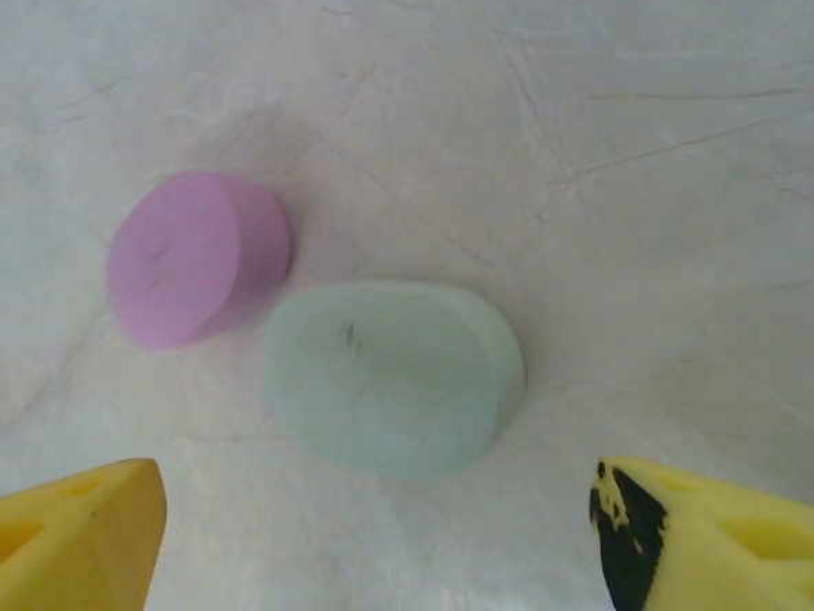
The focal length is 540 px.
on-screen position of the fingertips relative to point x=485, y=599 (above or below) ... above
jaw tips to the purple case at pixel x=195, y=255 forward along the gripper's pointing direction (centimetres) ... 5.9
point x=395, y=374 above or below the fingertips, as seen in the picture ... above
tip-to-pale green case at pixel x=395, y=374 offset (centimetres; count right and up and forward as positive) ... 0.4, 0.9, 2.1
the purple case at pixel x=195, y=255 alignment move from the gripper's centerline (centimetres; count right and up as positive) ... -4.6, 1.8
